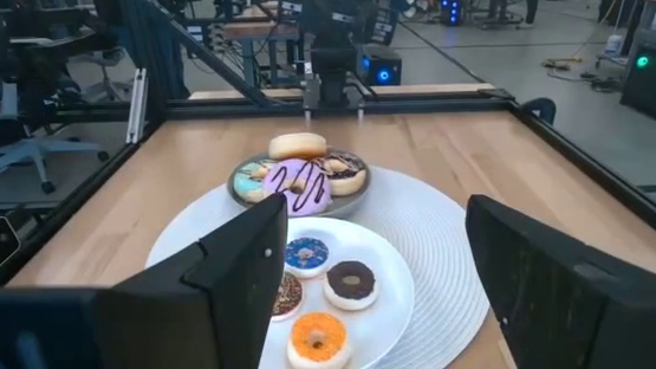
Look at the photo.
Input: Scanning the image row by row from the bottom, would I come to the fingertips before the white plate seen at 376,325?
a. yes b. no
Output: b
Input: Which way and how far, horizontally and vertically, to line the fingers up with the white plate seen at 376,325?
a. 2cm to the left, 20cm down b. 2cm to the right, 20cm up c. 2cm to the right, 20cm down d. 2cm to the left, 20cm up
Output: c
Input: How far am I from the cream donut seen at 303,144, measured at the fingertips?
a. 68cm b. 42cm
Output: b
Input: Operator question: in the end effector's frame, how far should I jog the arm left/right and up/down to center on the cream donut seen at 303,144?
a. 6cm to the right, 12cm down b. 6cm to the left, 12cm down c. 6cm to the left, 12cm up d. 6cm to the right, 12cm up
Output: b
